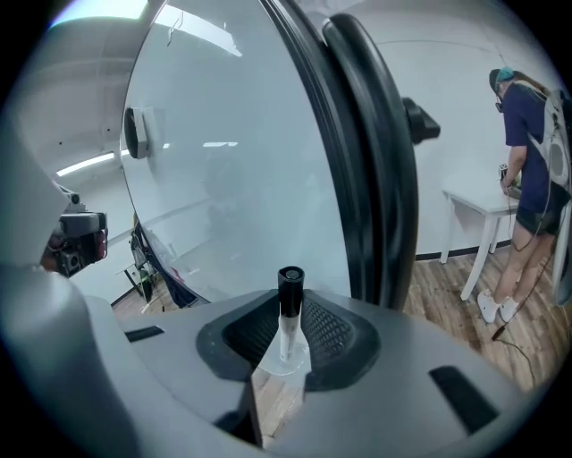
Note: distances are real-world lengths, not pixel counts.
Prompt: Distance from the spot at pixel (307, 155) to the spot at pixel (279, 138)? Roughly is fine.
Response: approx 2 centimetres

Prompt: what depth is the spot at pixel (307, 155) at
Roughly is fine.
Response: About 7 centimetres from the camera.

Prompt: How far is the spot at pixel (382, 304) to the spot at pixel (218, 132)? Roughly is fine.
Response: Somewhere around 19 centimetres.

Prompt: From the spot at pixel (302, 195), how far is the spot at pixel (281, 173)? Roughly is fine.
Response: It's about 2 centimetres.

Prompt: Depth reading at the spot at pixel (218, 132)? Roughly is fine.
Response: Roughly 9 centimetres.

